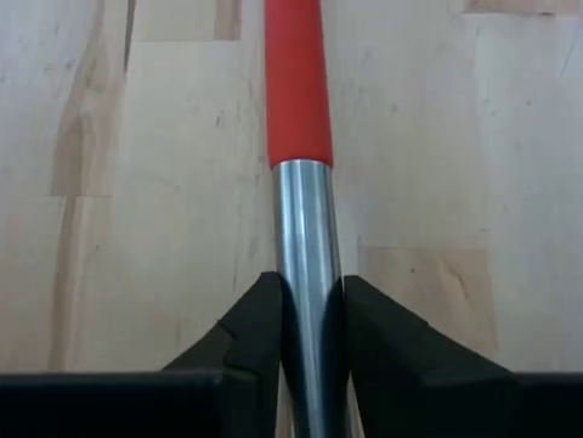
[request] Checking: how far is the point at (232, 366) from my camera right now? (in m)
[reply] Approximately 0.058 m
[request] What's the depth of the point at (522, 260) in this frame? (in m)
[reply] Approximately 0.137 m
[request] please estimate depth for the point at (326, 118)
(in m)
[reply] Approximately 0.124 m
